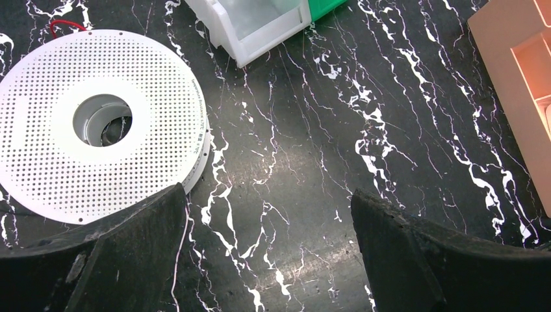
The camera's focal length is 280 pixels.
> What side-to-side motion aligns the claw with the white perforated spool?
left: 17.7 centimeters
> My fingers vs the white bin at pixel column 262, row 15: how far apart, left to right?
left: 0.9 centimeters
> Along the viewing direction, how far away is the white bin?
approximately 39.7 centimeters
